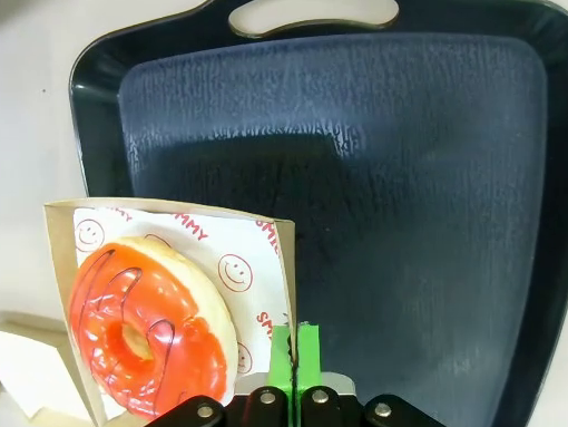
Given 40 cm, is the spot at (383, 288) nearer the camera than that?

Yes

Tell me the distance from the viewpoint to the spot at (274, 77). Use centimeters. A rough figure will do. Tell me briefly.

Looking through the camera, the spot at (274, 77) is about 21 cm away.

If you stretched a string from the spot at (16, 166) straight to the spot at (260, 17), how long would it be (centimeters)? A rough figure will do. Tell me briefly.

As the crow flies, the spot at (16, 166) to the spot at (260, 17) is 22 cm.

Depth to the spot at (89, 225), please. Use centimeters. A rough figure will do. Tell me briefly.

The camera sees the spot at (89, 225) at a depth of 16 cm.

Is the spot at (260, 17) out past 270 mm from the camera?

No

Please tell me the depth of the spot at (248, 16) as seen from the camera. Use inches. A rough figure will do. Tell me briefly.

The spot at (248, 16) appears at a camera distance of 8 in.

